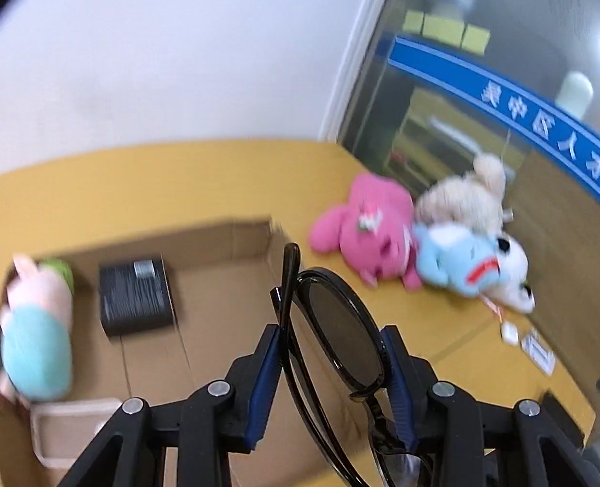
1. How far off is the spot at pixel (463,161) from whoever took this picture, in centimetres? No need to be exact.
66
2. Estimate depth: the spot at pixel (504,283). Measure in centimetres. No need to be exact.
46
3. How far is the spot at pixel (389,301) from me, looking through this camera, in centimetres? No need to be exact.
48
